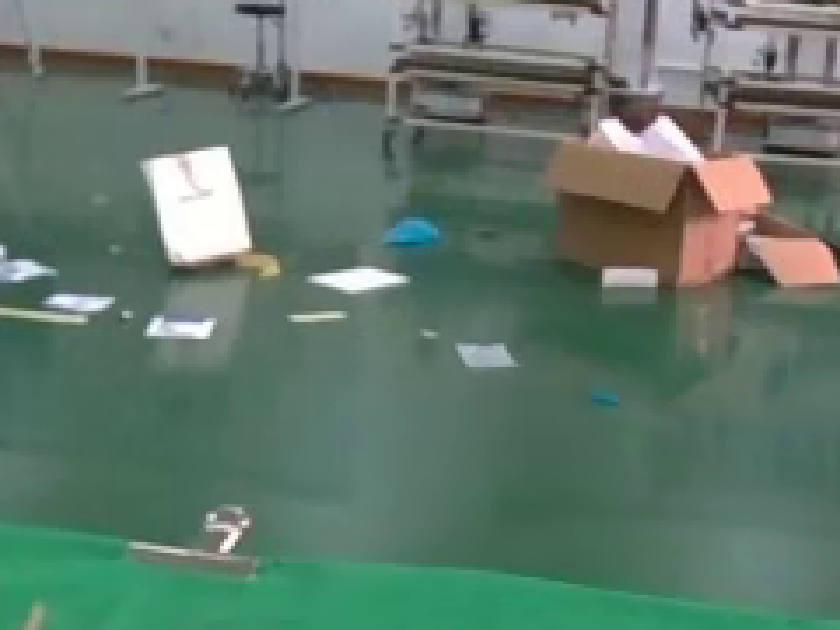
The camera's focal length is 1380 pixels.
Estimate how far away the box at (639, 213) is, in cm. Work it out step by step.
True span ≈ 57.4 cm
Opposite edges: (558, 205), (739, 225)
Apparent span = sqrt((739 - 558)^2 + (225 - 205)^2) = 182 px
Distance from the camera = focal length * true span / apparent span = 1380 * 57.4 / 182 = 435.2 cm
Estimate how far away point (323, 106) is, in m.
5.324
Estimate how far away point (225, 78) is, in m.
5.202
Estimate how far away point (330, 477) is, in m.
2.562
